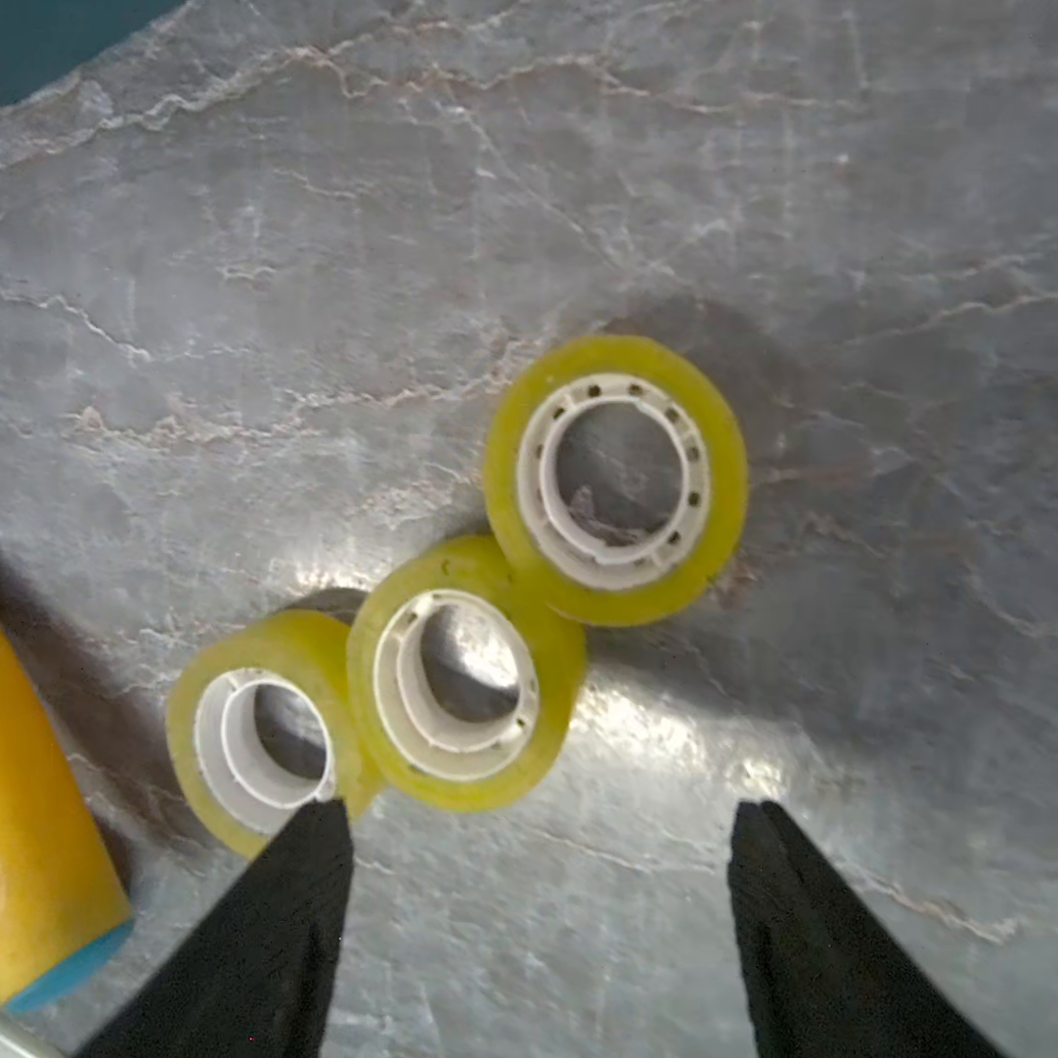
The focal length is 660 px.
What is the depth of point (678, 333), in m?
0.13
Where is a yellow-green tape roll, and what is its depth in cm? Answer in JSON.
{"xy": [465, 766], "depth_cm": 13.2}
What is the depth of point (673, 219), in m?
0.13
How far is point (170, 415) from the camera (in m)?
0.16
